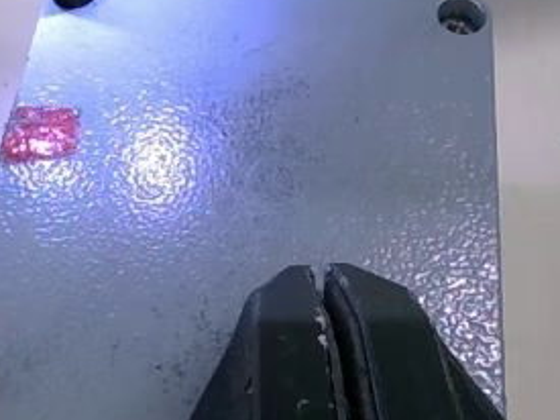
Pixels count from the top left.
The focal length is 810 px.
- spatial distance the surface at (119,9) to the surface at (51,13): 10 millimeters
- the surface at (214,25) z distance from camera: 115 millimeters
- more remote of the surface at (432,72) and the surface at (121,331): the surface at (432,72)
